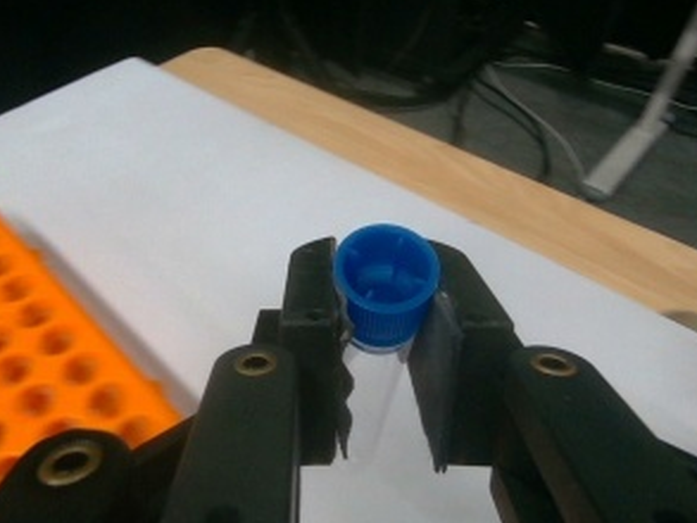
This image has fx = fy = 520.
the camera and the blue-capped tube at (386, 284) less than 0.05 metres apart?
no
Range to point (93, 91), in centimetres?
48 centimetres
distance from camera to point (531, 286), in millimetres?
329 millimetres
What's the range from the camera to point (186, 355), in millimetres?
287 millimetres
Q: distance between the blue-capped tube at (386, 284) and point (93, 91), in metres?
0.49 metres
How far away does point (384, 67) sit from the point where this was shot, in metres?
1.53 metres
